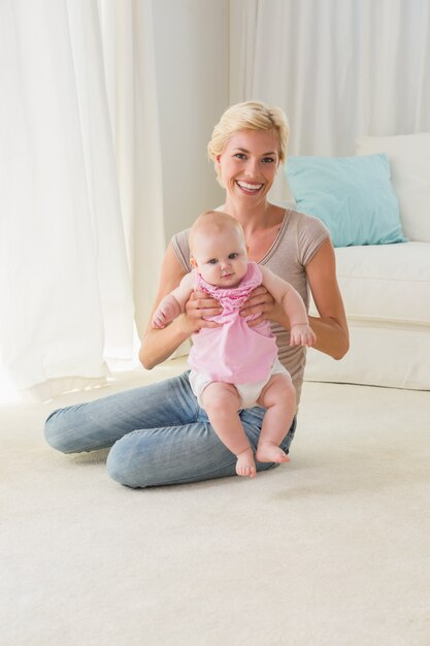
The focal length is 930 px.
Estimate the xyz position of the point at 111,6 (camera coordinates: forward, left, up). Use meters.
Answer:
(3.61, 0.40, 1.23)

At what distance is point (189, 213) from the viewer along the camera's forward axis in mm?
4324

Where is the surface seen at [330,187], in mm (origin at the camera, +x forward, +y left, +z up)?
(3633, -452, 531)

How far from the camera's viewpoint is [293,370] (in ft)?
7.55

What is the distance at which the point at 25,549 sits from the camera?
1.85 m

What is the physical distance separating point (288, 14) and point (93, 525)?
3.15 m

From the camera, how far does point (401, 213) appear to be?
150 inches

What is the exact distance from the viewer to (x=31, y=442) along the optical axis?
262 cm

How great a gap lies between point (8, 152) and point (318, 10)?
1.97m

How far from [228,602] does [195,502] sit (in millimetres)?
507

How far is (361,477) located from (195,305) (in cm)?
62

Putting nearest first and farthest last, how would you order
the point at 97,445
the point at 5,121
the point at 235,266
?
1. the point at 235,266
2. the point at 97,445
3. the point at 5,121

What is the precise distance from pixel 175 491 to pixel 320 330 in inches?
20.0

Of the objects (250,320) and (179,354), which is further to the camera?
(179,354)

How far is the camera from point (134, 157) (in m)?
3.73

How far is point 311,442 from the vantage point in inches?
102

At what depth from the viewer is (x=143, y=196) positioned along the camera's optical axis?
3.80 meters

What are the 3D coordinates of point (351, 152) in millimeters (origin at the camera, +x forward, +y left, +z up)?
(4449, -652, 818)

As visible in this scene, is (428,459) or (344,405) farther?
(344,405)

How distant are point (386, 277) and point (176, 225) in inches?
51.2

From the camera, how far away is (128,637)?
4.87ft

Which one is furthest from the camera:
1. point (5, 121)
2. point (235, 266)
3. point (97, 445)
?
point (5, 121)

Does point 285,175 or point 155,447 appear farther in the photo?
point 285,175
